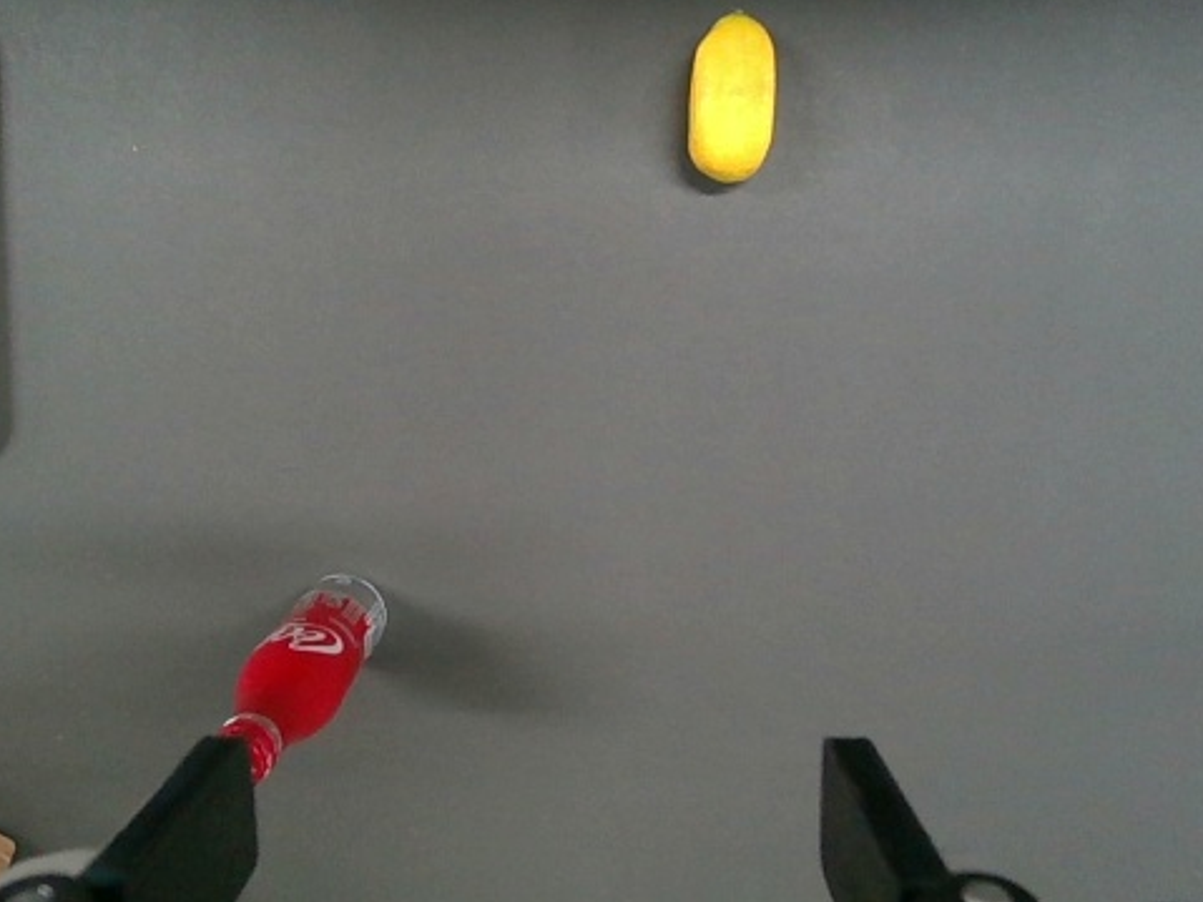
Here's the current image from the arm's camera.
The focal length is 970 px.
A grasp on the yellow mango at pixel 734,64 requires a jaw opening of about 4.5 cm.
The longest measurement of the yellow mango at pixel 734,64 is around 8.9 cm.
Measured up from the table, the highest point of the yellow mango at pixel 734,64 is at 4.5 cm.
